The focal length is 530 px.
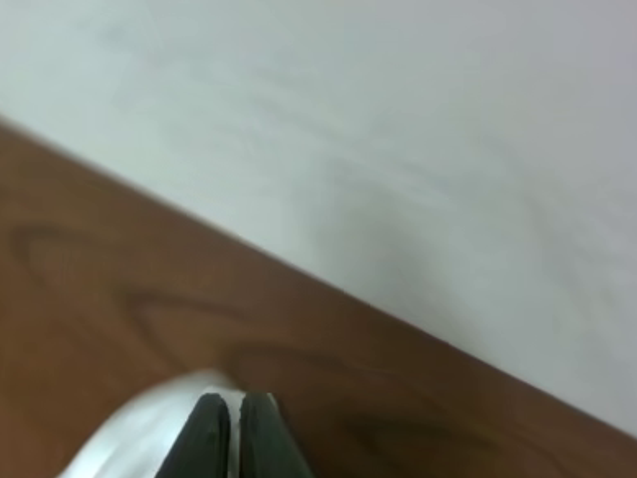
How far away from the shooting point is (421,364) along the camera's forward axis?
1.450 feet

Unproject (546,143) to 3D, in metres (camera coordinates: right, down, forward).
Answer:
(0.127, -0.054, 0.323)

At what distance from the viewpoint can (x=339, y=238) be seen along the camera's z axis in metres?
0.43

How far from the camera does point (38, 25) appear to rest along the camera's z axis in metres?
0.40

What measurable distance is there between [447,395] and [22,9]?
1.497 ft

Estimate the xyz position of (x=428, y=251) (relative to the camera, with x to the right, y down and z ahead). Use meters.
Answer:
(0.077, 0.009, 0.403)

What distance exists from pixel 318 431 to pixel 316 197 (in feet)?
0.56

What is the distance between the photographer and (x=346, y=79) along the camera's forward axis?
1.119 feet

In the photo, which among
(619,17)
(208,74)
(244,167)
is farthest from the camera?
(244,167)

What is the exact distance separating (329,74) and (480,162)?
108mm

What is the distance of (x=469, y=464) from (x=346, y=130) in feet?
0.82

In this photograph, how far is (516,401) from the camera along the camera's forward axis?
445mm

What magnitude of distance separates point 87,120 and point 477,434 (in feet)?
1.34

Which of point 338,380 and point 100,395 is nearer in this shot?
point 100,395

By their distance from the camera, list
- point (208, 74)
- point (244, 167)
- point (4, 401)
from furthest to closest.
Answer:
point (244, 167) > point (208, 74) > point (4, 401)

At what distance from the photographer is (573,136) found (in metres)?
0.32

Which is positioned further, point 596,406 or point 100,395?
point 596,406

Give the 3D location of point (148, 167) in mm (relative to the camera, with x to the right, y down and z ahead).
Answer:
(-152, -64, 457)

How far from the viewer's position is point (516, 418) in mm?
435

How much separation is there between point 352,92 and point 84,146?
269 millimetres

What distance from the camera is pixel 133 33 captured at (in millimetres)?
374

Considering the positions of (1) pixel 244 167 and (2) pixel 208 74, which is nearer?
(2) pixel 208 74

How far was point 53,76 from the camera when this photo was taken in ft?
1.41
